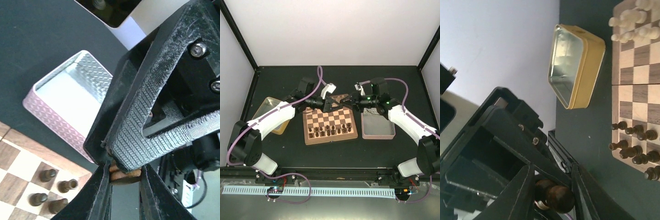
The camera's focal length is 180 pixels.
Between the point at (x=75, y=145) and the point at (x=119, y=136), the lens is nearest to the point at (x=119, y=136).
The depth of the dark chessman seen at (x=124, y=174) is 7.6 cm.
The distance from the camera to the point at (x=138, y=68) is 11.4 cm.
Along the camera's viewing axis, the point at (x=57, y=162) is 27.5 cm out.
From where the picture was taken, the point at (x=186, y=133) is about 8.3 cm away.
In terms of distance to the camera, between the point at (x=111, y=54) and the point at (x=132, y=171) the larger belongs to the point at (x=111, y=54).
